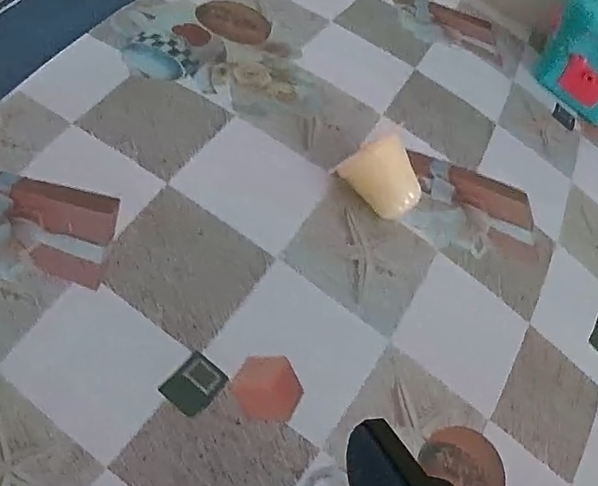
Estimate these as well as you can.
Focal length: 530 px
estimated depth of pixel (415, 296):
260 mm
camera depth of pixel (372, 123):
309 mm
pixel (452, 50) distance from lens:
369 mm
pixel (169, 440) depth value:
200 mm
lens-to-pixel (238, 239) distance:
251 mm
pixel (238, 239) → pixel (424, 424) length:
125 mm
